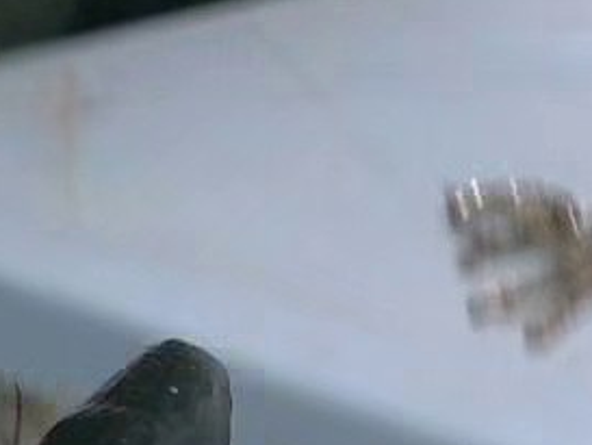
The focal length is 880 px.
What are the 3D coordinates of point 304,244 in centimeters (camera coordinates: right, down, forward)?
(0.3, 0.7, 27.1)

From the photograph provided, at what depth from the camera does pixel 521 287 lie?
0.237 metres

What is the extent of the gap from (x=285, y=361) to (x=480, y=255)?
0.077 metres

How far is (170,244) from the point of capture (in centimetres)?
27.5

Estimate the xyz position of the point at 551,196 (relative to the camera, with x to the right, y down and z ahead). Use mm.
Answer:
(85, -9, 290)

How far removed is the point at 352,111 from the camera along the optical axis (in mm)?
404

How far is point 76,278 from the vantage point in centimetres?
25.5

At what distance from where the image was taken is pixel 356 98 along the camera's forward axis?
1.388ft

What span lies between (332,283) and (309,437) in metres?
0.056

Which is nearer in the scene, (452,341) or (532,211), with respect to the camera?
(452,341)

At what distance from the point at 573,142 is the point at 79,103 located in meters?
0.219

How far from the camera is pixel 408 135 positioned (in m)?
0.370

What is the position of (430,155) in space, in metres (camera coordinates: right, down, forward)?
(0.052, -0.026, 0.343)

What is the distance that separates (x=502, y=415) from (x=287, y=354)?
55mm

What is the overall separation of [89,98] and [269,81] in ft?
0.284

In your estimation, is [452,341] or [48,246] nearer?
[452,341]

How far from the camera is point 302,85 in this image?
1.460ft

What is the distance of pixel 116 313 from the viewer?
0.238 meters

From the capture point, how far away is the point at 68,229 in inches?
11.36
